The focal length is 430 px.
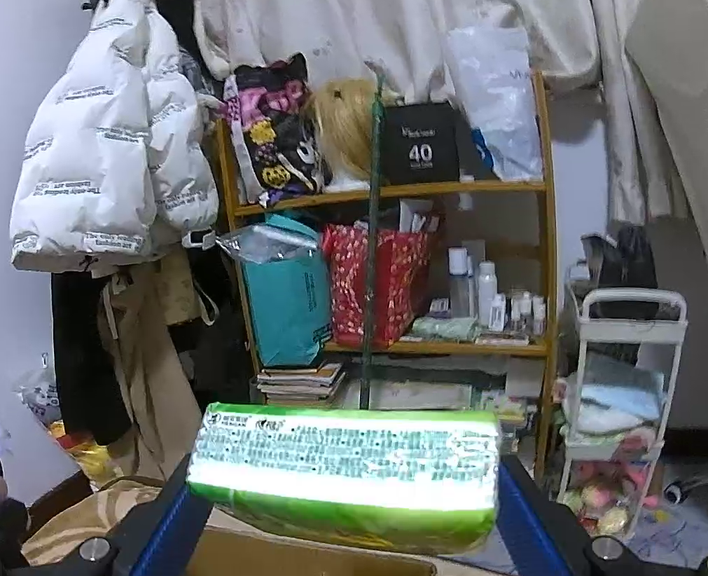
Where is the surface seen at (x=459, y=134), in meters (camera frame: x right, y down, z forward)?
(0.219, -0.326, 0.850)

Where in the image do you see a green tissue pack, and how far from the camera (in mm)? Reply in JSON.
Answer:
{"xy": [346, 466], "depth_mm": 86}

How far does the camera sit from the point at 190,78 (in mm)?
924

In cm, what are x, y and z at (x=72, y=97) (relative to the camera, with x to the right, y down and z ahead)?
(-55.6, -40.6, 67.5)

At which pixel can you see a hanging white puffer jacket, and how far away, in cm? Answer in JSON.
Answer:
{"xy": [101, 153], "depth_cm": 68.1}

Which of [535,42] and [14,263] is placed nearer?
[14,263]

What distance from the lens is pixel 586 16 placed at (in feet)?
2.378

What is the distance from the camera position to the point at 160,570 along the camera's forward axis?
0.066 m

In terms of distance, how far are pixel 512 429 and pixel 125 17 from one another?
1282 mm

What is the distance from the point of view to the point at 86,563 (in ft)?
0.186

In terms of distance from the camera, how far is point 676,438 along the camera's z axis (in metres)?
0.939

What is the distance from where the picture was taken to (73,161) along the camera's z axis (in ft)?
2.144

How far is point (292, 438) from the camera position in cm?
9.4

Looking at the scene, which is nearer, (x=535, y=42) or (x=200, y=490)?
(x=200, y=490)

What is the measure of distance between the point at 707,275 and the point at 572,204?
1.335ft

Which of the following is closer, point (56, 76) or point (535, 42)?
point (535, 42)

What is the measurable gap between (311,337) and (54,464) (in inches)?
35.57

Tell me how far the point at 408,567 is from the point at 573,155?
1.016m

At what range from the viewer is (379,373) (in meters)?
0.993

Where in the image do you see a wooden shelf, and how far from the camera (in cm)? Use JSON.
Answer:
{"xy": [546, 188], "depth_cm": 72.6}
